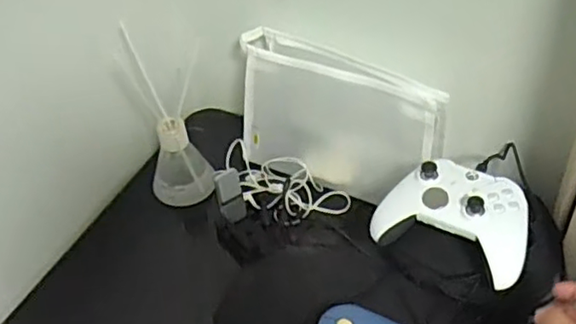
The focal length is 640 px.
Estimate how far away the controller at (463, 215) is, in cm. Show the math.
Edges: (379, 203), (525, 262)
Physical size ≈ 15.6 cm
Apparent size = sqrt((525 - 379)^2 + (262 - 203)^2) = 157 px
Distance from the camera = focal length * physical size / apparent size = 640 * 15.6 / 157 = 63.6 cm
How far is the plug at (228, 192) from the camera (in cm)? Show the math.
Edges: (224, 170), (236, 222)
Physical size ≈ 6.0 cm
Apparent size = sqrt((236 - 224)^2 + (222 - 170)^2) = 53 px
Distance from the camera = focal length * physical size / apparent size = 640 * 6.0 / 53 = 72.5 cm
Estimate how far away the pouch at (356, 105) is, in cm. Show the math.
Edges: (244, 84), (442, 153)
Physical size ≈ 24.6 cm
Apparent size = sqrt((442 - 244)^2 + (153 - 84)^2) = 210 px
Distance from the camera = focal length * physical size / apparent size = 640 * 24.6 / 210 = 75.0 cm
